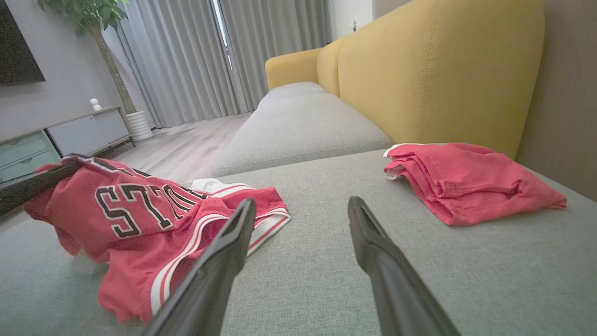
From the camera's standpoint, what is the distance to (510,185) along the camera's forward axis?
0.25 meters

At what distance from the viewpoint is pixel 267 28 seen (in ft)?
10.27

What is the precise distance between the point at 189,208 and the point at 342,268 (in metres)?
0.20

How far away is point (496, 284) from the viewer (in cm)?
19.0

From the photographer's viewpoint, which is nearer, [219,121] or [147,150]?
[147,150]

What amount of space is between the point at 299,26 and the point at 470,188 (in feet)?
11.88

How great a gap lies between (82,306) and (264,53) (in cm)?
366.6

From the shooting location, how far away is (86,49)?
2.60 metres

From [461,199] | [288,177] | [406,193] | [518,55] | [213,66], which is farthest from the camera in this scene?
[213,66]

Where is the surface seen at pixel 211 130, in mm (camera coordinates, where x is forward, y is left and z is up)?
(2767, 1047, 671)

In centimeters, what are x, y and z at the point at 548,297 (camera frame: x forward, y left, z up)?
(17.4, -20.1, -9.0)

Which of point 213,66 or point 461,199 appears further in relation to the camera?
point 213,66

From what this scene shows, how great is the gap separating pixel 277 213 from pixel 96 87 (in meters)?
3.61

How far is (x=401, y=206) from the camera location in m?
0.29

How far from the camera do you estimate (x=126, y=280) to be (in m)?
0.20

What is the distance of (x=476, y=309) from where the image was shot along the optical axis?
177mm

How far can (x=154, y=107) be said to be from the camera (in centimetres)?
352.1

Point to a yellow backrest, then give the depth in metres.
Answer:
(443, 70), 0.518 metres
